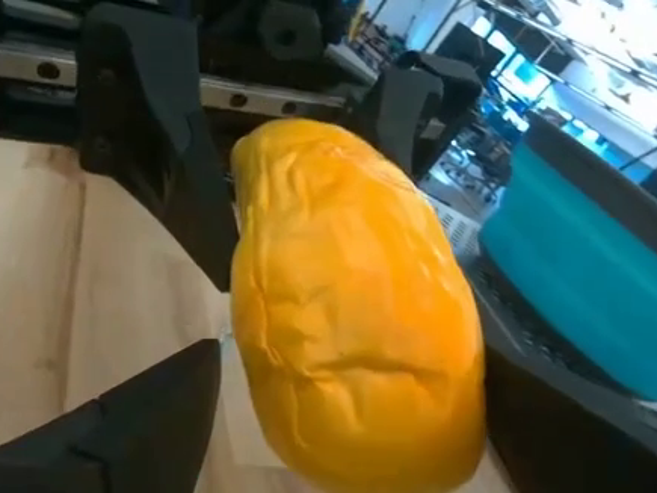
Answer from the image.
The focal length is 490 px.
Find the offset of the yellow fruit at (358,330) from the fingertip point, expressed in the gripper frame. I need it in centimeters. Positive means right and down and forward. [-0.3, -1.8, -2.2]
